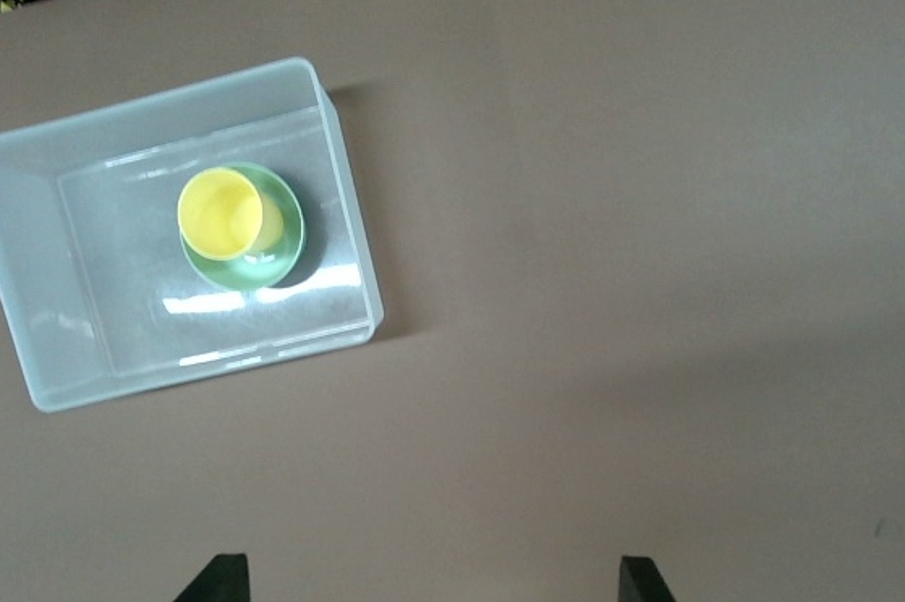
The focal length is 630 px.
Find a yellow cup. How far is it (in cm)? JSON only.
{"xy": [230, 220], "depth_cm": 57.7}
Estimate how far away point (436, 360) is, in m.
0.637
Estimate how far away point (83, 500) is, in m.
0.672
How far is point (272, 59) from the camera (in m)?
0.608
